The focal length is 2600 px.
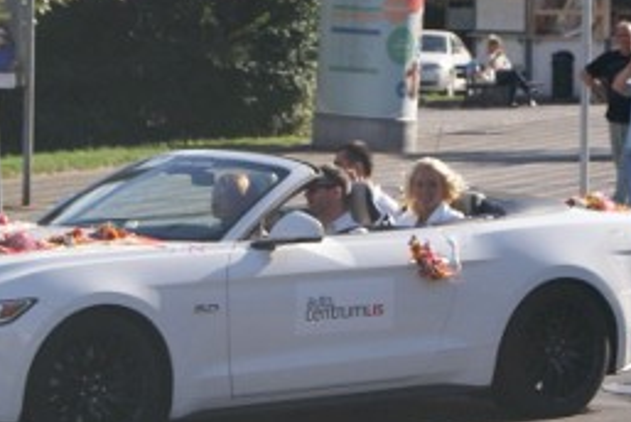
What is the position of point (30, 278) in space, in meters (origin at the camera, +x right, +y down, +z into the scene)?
(-1.23, 0.29, 11.28)

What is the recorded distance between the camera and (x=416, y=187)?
43.0 ft

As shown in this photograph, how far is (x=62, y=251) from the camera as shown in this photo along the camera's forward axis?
1161 centimetres

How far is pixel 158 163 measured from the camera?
13.0m

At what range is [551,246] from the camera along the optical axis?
13.0 meters

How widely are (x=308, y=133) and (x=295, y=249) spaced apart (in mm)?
24591

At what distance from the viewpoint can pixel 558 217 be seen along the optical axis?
13.3 metres

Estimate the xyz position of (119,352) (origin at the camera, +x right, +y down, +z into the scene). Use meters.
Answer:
(-0.87, 0.63, 11.55)

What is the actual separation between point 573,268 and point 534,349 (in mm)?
458

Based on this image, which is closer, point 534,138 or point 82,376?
point 82,376

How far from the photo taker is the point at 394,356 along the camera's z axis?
12462mm

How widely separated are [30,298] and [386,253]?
197 cm

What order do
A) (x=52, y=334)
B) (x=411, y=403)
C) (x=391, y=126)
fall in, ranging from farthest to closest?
(x=391, y=126), (x=411, y=403), (x=52, y=334)

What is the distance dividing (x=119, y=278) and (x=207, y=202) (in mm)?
961

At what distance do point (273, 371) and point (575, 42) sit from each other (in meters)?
36.4

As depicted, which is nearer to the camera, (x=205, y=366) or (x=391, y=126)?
(x=205, y=366)

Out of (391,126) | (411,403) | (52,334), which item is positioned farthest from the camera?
(391,126)

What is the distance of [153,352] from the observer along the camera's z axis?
11.6 metres

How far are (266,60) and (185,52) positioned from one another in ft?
3.85

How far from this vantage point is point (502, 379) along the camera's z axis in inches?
512

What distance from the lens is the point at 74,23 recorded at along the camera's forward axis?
1439 inches

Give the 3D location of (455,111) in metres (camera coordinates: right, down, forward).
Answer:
(2.37, -1.68, 43.92)

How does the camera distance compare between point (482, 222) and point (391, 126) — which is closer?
point (482, 222)
